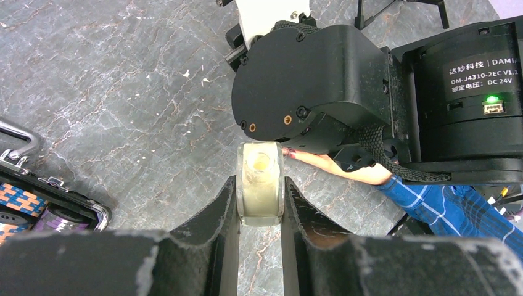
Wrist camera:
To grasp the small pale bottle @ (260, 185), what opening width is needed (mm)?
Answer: ~22 mm
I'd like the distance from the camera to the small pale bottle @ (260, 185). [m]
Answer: ~0.118 m
